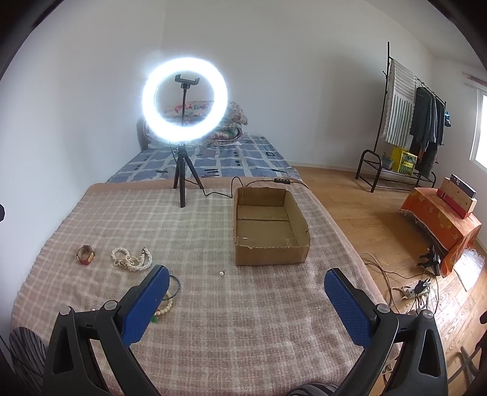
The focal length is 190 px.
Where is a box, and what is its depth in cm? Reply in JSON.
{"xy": [271, 233], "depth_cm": 50.0}
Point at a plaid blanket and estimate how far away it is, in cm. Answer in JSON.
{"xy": [264, 330], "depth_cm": 28.4}
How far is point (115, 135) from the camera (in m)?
0.82
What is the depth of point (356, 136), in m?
1.80
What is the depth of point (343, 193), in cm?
151.0
